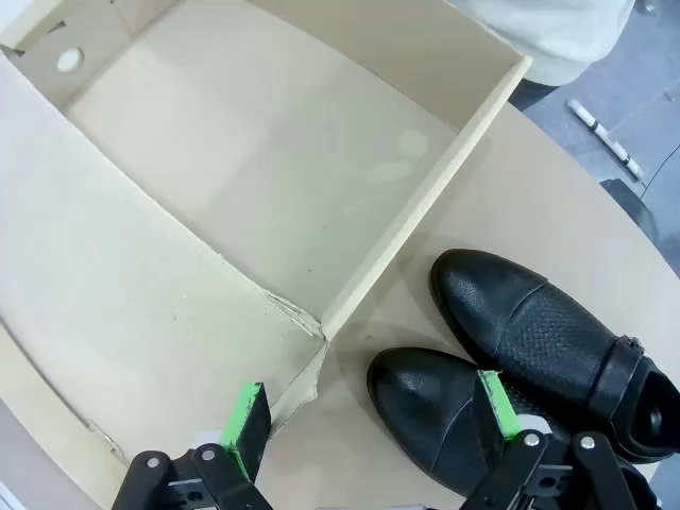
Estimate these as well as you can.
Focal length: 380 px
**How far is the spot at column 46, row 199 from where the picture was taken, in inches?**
Seen from the camera, the spot at column 46, row 199 lies at a depth of 6.9 inches.

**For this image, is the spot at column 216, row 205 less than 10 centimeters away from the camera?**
no

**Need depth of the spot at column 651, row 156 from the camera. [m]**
The range from the camera to the spot at column 651, row 156 is 1.395 meters.

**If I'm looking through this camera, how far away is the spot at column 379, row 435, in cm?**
The distance between the lens and the spot at column 379, row 435 is 26.5 centimeters.

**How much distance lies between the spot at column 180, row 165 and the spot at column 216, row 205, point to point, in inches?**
A straight line from the spot at column 180, row 165 to the spot at column 216, row 205 would be 1.9 inches long.

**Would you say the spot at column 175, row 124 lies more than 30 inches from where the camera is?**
no

